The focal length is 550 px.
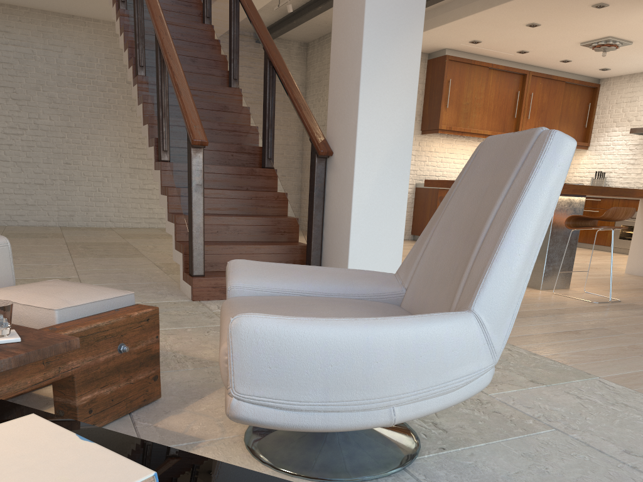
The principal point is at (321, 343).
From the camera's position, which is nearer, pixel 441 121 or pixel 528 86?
pixel 441 121

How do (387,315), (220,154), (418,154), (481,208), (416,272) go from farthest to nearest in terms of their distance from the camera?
1. (418,154)
2. (220,154)
3. (416,272)
4. (387,315)
5. (481,208)

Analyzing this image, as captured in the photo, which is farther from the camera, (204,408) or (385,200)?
(385,200)

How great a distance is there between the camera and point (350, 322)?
1.25 meters

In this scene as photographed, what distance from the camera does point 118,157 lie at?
825cm

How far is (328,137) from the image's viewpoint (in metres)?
3.91

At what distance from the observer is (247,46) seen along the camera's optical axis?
505 centimetres

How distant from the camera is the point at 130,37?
218 inches

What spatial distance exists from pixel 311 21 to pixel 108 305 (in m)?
7.44

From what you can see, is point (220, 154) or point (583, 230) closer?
point (220, 154)

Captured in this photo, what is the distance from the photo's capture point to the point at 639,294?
16.4ft

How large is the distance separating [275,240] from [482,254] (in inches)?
121

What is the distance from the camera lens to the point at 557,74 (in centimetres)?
901

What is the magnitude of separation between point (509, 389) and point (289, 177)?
2.79 meters

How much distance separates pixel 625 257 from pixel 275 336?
8.60 metres

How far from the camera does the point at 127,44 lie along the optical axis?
17.5 feet

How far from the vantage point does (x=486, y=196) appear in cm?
162

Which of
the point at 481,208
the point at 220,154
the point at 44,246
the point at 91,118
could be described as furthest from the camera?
the point at 91,118

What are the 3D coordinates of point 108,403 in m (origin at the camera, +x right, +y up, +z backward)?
(-0.71, -0.20, -1.82)

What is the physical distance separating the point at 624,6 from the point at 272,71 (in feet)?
13.5

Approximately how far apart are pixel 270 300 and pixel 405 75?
248 cm

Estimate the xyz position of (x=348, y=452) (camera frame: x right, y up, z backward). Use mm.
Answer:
(80, -329, -1650)

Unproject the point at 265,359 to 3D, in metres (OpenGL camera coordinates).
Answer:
(-0.12, -0.04, -1.20)
